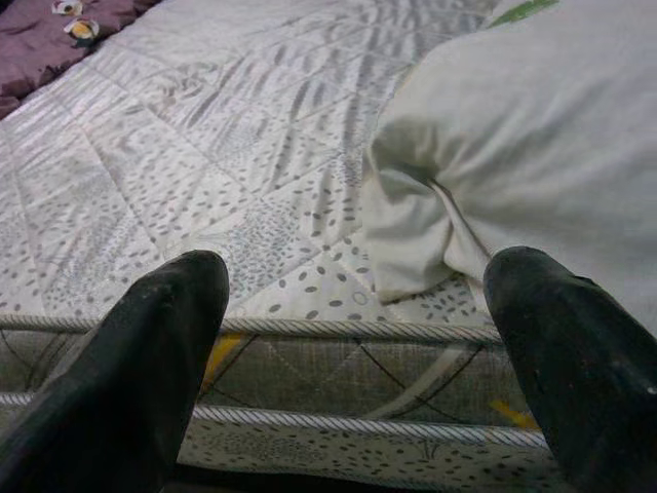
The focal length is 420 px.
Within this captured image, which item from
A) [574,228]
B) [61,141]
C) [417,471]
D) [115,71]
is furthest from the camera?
[115,71]

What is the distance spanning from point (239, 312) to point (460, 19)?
591 millimetres

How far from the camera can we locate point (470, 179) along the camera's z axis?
233mm

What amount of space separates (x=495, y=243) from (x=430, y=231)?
0.145 ft

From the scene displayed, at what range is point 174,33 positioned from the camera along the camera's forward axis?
0.912 m

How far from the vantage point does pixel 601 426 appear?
6.0cm

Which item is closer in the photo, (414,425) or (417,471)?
(414,425)

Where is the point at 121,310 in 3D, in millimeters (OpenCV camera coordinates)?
(-34, 10, 68)

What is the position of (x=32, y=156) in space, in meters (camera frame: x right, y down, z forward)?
(-0.410, -0.125, 0.575)

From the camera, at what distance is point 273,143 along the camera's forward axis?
18.11 inches

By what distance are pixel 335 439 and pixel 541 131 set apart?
248 millimetres

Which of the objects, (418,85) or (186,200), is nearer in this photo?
(418,85)

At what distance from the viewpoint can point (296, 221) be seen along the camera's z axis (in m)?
0.352

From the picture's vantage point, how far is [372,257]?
297 millimetres

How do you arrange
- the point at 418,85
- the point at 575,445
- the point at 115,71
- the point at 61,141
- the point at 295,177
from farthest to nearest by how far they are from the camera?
the point at 115,71 → the point at 61,141 → the point at 295,177 → the point at 418,85 → the point at 575,445

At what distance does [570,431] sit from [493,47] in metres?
0.221

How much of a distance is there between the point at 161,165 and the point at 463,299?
368 mm

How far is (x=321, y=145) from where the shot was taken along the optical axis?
437 mm

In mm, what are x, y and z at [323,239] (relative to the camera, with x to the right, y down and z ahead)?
(-5, -6, 329)

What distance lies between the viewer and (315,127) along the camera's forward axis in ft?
1.537

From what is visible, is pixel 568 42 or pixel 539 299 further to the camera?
pixel 568 42

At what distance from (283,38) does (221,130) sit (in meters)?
0.320

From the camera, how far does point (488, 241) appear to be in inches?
9.51
